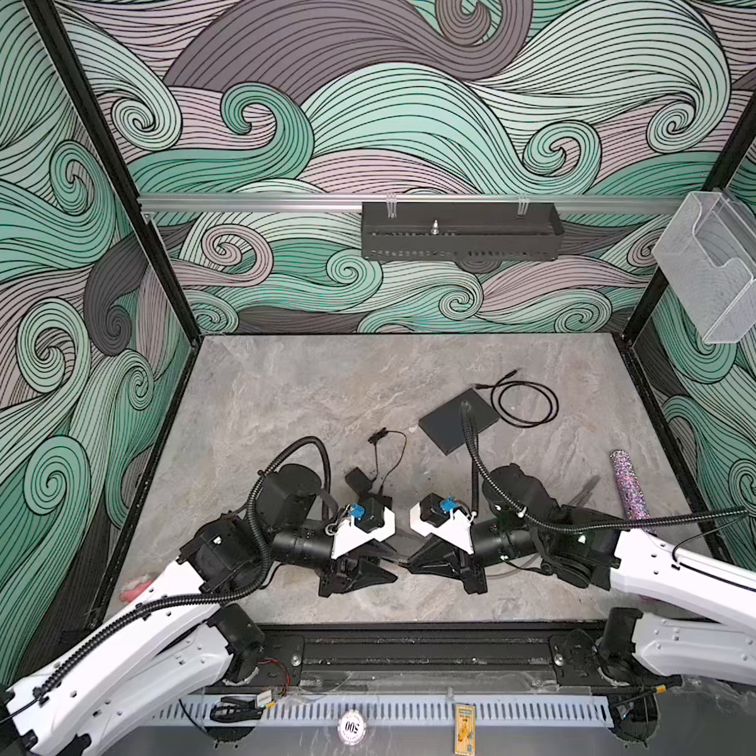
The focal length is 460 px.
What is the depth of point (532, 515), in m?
0.532
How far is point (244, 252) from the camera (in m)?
1.100
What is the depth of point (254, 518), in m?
0.550
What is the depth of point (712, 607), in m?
0.465
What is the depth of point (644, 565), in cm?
49.9
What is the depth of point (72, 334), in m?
0.815
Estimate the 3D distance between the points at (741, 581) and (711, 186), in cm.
82.3
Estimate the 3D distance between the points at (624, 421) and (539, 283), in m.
0.395
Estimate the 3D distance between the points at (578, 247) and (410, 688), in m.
0.967
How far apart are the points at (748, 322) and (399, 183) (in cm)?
71.6
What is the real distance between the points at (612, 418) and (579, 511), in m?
0.595
